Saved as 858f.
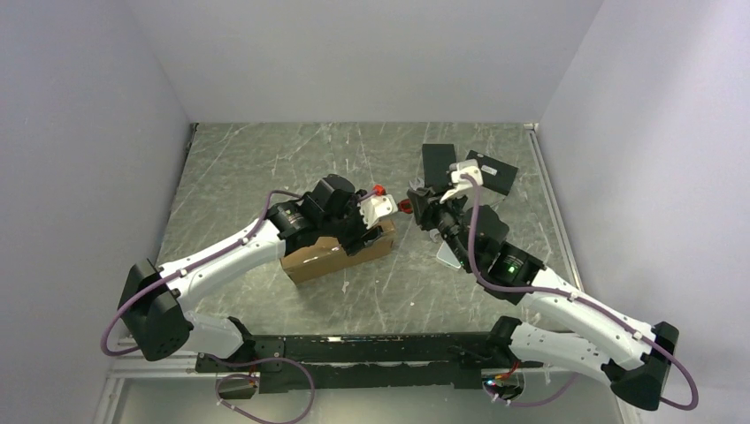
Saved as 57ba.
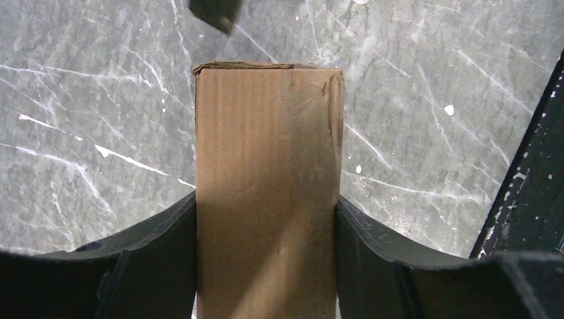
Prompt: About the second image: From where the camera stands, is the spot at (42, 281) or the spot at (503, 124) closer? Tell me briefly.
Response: Pretty sure it's the spot at (42, 281).

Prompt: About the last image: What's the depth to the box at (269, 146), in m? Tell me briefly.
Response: About 0.117 m.

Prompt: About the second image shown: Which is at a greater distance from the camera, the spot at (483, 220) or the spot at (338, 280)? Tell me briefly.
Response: That's the spot at (483, 220).

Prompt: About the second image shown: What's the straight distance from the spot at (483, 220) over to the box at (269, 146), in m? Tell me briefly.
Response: They're about 0.273 m apart.

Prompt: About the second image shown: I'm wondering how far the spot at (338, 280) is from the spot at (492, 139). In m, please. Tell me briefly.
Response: It's about 0.253 m.

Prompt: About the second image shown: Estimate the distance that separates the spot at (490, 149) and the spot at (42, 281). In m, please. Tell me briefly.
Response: ~0.340 m

